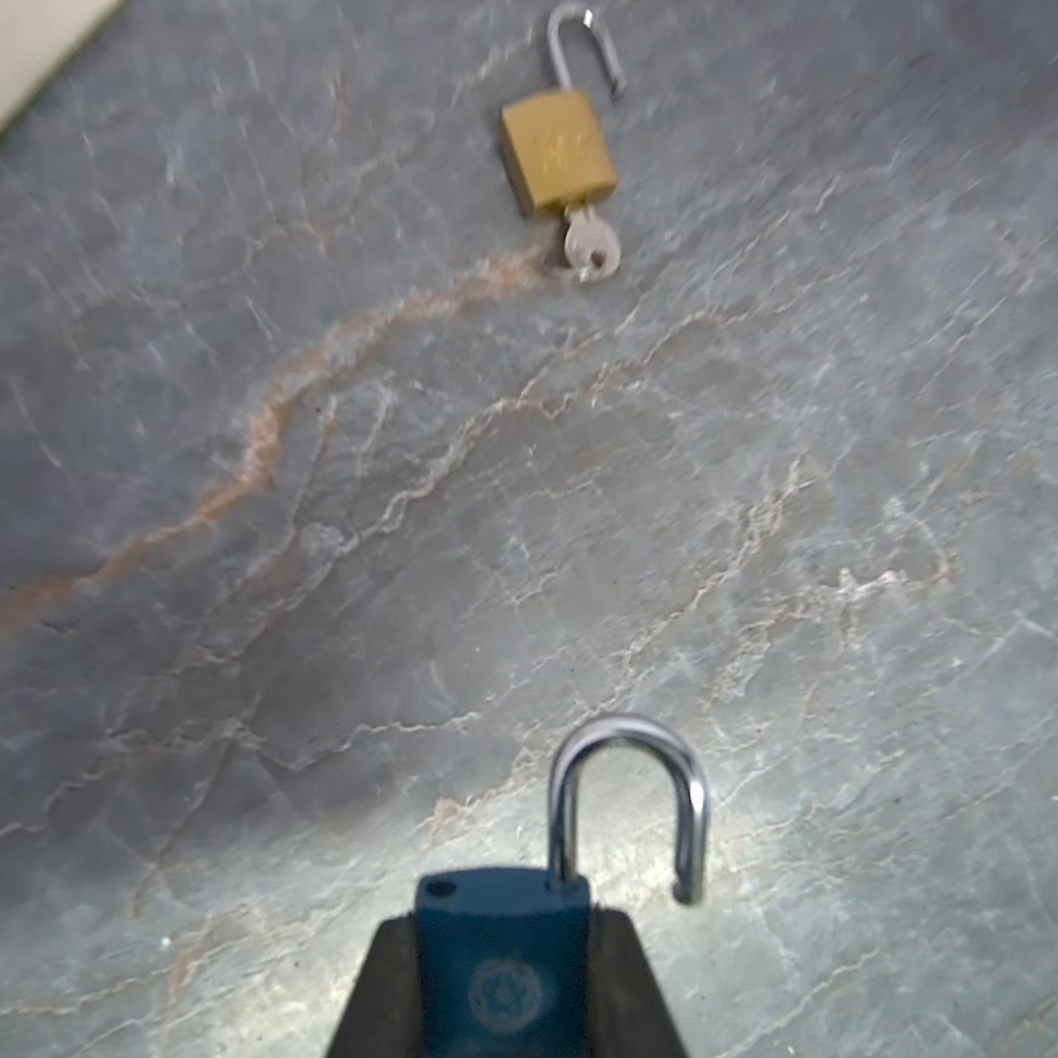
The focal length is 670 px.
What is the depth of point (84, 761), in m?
0.15
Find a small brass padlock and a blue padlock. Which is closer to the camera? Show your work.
Small brass padlock: pixel (552, 132), depth ≈ 16.9 cm
Blue padlock: pixel (499, 920), depth ≈ 8.9 cm
Comparison: 8.9 < 16.9
Closer to the camera: blue padlock
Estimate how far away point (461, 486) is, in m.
0.17
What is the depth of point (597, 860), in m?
0.17
